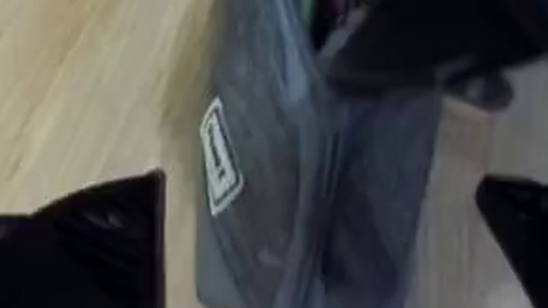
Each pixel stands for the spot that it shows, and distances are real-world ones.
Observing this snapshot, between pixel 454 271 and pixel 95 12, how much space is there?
0.654ft

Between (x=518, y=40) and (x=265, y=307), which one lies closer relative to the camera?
(x=518, y=40)

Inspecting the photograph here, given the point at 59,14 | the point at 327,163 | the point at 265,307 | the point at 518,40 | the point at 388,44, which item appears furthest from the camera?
the point at 59,14

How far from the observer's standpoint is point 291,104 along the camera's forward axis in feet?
0.709

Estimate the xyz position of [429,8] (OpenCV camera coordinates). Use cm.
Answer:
(2.7, -2.6, 12.6)

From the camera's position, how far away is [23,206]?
271mm

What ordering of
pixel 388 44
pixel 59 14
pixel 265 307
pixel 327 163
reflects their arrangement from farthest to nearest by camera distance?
pixel 59 14
pixel 265 307
pixel 327 163
pixel 388 44

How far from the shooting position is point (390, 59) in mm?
145

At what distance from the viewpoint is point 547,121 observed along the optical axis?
1.076 ft

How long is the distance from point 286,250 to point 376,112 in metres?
0.052

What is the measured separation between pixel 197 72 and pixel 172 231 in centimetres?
8.1

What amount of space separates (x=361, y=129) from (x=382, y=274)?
0.186 feet

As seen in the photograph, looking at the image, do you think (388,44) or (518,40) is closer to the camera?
(518,40)

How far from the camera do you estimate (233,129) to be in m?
0.220

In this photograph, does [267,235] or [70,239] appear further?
[267,235]

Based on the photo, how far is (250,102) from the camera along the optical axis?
0.213m

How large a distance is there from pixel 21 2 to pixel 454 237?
0.226 meters

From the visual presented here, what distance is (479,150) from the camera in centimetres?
31.5

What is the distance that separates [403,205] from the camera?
248mm

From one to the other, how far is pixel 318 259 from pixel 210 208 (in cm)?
4.8

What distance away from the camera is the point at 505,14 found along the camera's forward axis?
113 mm

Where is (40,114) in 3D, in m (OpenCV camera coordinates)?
(-0.103, -0.018, 0.294)

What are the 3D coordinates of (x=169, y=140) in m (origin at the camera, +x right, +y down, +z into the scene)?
(-0.046, -0.006, 0.296)
